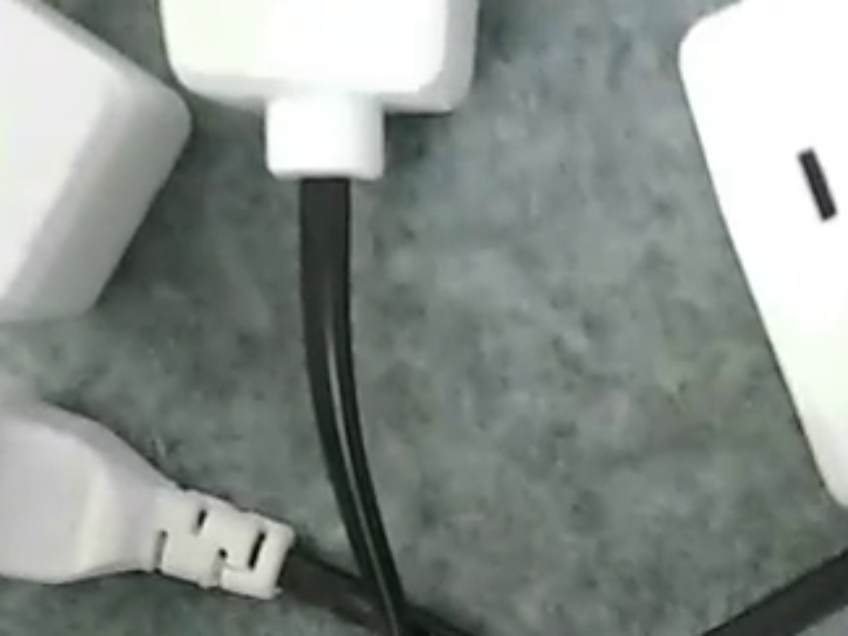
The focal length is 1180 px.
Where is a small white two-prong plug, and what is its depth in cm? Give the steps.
Location: (48, 501)
Endpoints: (68, 582), (75, 414)
Apparent size = √((75 − 68)² + (582 − 414)²) = 168 px
Actual size ≈ 2.2 cm
Distance from the camera = focal length × actual size / apparent size = 1180 × 2.2 / 168 = 15.5 cm
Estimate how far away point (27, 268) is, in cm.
14.6
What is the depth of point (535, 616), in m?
0.157
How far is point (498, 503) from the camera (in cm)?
15.5
